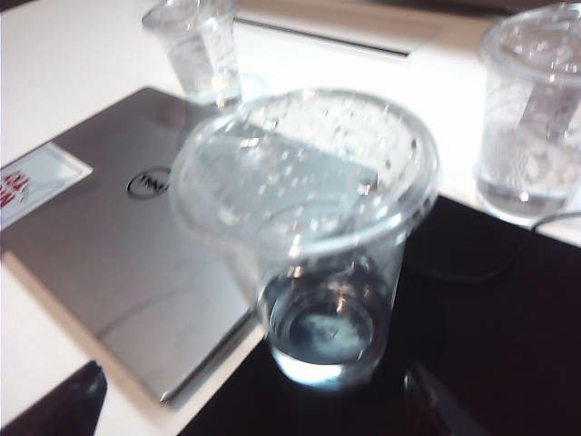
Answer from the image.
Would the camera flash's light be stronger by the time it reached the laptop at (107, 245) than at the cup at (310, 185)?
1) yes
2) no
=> 2
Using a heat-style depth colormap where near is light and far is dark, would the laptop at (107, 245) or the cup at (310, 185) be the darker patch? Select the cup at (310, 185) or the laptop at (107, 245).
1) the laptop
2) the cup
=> 1
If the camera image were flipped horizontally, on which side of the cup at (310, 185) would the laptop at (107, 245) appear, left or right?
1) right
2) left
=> 1
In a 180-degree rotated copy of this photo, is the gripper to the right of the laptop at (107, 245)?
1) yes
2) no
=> 2
